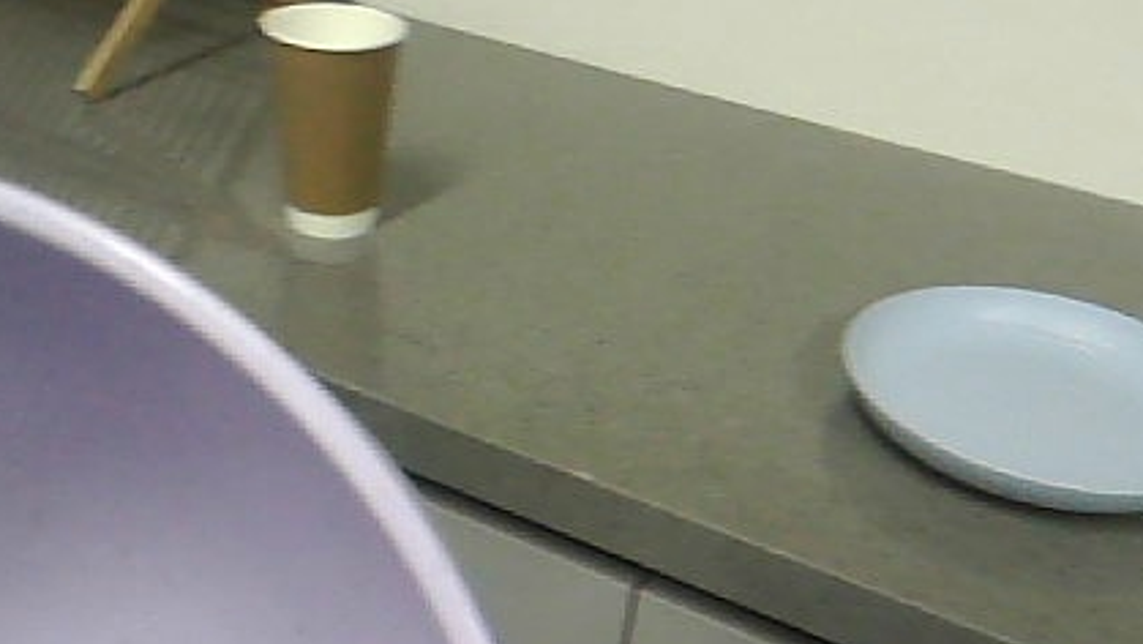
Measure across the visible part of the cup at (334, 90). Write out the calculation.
True span ≈ 15.5 cm
Endpoints: (334, 4), (334, 238)
Span in the image = 238 − 4 = 234 px
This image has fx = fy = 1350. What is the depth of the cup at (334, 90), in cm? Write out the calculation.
Distance from the camera = focal length × true span / span in the image = 1350 × 15.5 / 234 = 89.4 cm
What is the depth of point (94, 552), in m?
0.160
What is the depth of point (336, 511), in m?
0.138
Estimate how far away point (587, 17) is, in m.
1.279
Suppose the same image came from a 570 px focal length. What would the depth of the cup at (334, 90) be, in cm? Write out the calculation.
Distance from the camera = focal length × true span / span in the image = 570 × 15.5 / 234 = 37.8 cm
